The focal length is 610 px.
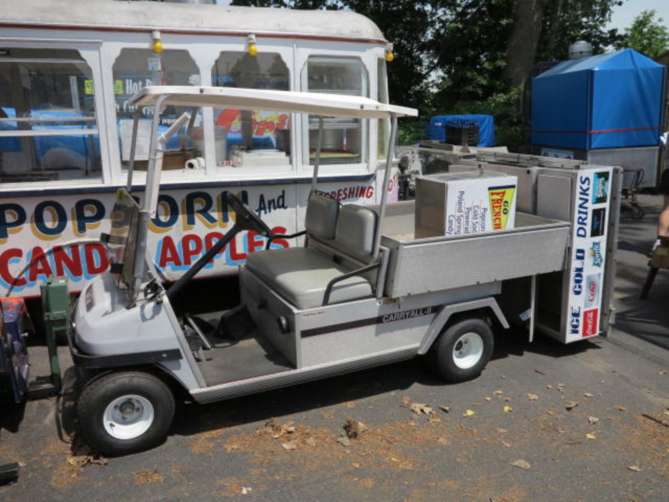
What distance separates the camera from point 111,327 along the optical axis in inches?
149

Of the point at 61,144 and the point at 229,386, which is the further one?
the point at 61,144

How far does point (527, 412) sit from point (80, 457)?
3.07 meters

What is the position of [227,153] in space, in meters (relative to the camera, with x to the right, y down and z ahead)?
(-1.10, -1.01, 6.30)

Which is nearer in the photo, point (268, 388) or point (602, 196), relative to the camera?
point (268, 388)

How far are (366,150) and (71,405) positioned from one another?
391cm

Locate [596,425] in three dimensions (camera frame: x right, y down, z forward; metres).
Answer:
(1.83, 1.22, 4.27)

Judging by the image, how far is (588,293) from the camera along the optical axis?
5.21 metres

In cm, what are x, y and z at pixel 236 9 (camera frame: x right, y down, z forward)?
(-98, -240, 609)

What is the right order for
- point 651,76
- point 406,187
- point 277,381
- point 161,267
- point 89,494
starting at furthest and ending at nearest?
point 651,76, point 406,187, point 161,267, point 277,381, point 89,494

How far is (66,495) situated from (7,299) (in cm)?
215

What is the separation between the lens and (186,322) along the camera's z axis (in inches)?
185

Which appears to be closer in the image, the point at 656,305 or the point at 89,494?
the point at 89,494

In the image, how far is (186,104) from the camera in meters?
4.14

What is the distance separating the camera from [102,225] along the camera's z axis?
577 cm

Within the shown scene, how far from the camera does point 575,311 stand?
5.21 metres

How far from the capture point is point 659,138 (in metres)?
13.8

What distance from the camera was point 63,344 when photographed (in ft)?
19.0

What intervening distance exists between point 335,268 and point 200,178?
2.08m

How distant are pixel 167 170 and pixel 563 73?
10912mm

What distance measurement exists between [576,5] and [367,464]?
21.2 metres

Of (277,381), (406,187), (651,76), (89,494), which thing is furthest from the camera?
(651,76)

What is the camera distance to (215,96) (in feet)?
12.6
